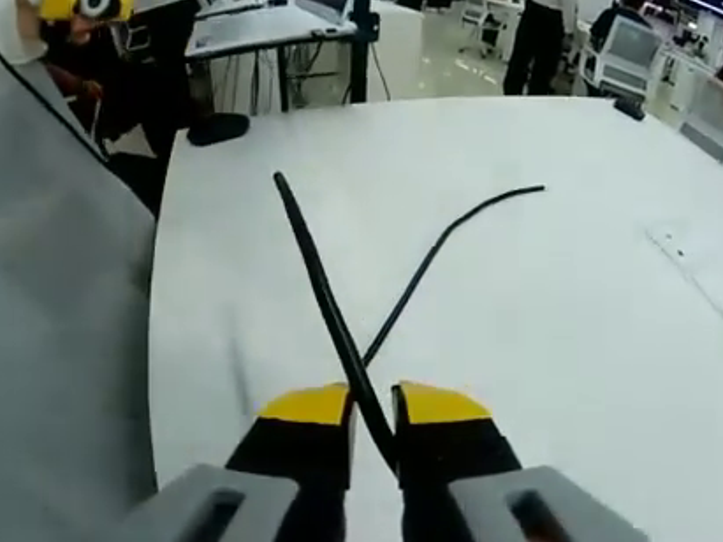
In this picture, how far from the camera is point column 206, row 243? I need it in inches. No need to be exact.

It's about 14 inches away.

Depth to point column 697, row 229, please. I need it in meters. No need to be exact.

Maybe 0.39 meters.

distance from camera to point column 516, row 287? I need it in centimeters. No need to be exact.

Somewhere near 32 centimeters.

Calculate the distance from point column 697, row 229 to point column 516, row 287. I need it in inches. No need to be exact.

15 inches

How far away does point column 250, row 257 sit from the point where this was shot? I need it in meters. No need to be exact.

Estimated at 0.34 meters.

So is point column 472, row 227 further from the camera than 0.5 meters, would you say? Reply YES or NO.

NO

